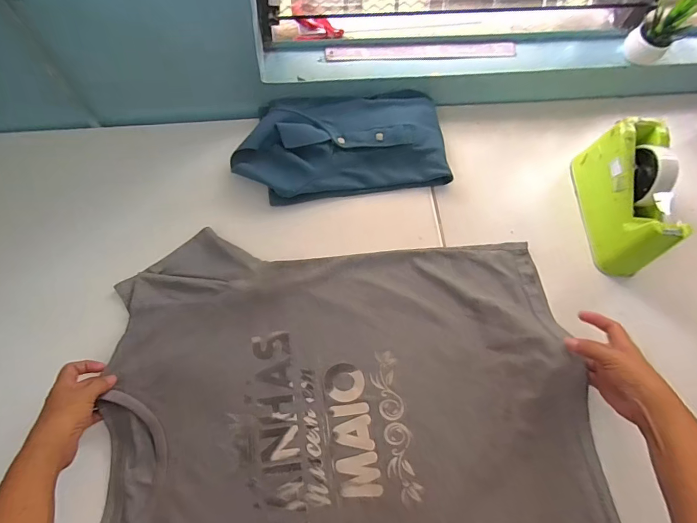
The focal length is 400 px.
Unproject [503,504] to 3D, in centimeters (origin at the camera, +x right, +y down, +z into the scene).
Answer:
(17.9, 28.3, 47.6)

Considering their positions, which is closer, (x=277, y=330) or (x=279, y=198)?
(x=277, y=330)

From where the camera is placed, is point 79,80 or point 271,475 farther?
point 79,80

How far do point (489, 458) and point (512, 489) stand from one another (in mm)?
39

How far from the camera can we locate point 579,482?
49.9 centimetres

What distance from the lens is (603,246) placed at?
595 mm

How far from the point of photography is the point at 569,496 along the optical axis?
49.1cm

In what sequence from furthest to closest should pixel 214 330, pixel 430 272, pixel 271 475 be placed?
1. pixel 430 272
2. pixel 214 330
3. pixel 271 475

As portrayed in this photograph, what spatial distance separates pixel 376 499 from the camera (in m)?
0.469

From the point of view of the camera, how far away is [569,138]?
2.136ft

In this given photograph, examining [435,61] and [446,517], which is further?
[435,61]

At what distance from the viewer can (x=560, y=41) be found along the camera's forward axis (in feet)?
2.260

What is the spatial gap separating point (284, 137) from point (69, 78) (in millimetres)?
312

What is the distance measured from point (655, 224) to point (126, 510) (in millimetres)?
721

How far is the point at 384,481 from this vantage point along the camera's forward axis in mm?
476

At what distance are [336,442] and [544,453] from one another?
255 millimetres

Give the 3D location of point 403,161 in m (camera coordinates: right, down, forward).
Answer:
(0.082, -0.154, 0.615)

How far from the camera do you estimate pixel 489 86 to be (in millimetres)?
680

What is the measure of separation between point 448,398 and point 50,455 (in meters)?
0.435

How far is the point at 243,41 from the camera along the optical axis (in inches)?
21.10

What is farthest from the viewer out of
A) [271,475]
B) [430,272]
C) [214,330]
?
[430,272]

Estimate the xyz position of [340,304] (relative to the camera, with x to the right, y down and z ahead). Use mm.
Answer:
(-12, 59, 548)

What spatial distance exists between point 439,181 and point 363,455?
40.3cm
